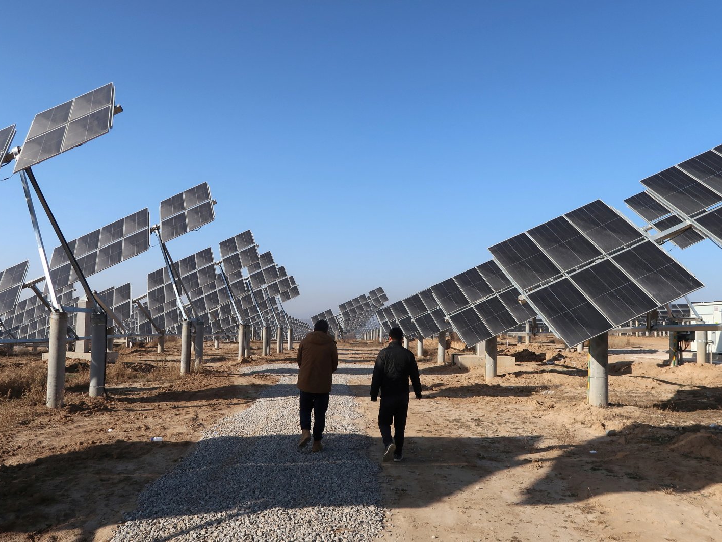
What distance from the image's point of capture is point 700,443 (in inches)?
307

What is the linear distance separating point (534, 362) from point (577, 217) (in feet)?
44.7

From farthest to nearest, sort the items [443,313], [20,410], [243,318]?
1. [243,318]
2. [443,313]
3. [20,410]

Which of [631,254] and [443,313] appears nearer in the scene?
[631,254]

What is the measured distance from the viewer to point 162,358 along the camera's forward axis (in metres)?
30.3

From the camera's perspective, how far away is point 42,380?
14763mm

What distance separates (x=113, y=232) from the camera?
19.4m

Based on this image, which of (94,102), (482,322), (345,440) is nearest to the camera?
(345,440)

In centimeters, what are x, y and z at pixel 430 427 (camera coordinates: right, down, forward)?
(132, 301, 1018)

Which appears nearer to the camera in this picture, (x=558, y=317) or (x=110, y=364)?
(x=558, y=317)

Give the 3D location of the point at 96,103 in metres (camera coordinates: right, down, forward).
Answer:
(-6.73, -4.25, 13.27)

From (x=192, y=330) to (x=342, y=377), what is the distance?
6161 mm

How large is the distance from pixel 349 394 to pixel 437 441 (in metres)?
6.69

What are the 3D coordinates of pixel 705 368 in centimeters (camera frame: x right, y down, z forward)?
(1130, 321, 1770)

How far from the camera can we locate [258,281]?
3673 centimetres

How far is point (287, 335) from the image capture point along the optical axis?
57027mm

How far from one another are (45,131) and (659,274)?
14.4 metres

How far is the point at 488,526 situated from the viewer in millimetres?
5185

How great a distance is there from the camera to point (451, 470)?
7.12 m

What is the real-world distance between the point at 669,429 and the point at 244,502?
7.54 metres

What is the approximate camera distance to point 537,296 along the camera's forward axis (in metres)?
12.2

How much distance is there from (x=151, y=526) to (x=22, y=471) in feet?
9.47

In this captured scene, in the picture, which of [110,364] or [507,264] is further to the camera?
[110,364]
